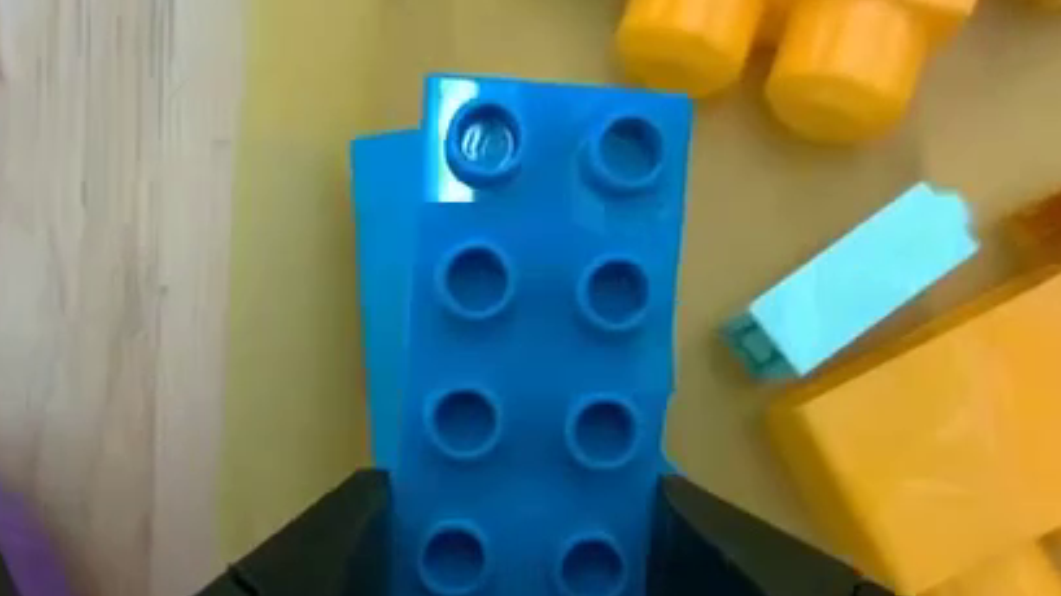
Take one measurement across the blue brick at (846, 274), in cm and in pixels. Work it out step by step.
True size ≈ 1.5 cm
Endpoints: (827, 247), (879, 319)
Apparent size = √((879 − 827)² + (319 − 247)²) = 89 px
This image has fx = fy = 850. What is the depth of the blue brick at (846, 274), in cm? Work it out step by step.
Depth = focal length × true size ÷ apparent size = 850 × 1.5 ÷ 89 = 14.3 cm
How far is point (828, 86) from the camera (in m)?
0.158
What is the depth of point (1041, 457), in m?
0.140
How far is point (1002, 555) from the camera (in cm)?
14.2
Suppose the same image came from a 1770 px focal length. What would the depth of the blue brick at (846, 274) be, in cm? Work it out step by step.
Depth = focal length × true size ÷ apparent size = 1770 × 1.5 ÷ 89 = 29.8 cm
